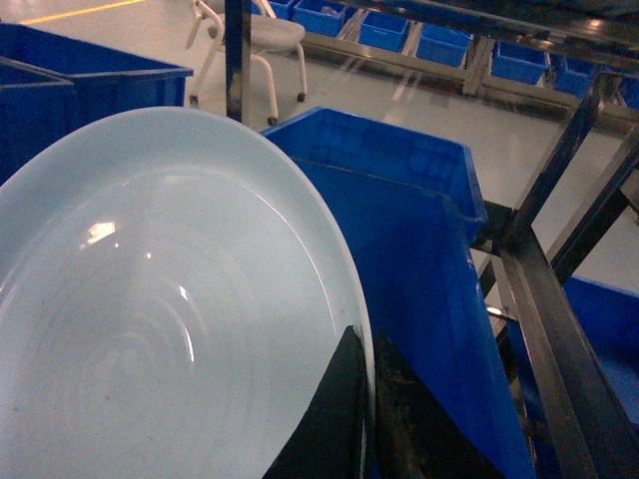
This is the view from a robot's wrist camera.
[request] In this picture, how far from the camera is the tray at (151, 300)? Tell me briefly.
[reply] About 5.3 in from the camera.
[request] depth from camera for the surface at (282, 129)
Tell me briefly.
[reply] 25.4 in from the camera.
[request] Using depth, how far is the tray at (151, 300) from the surface at (176, 288)? Answer in a sentence.
[reply] It's about 0.4 in.
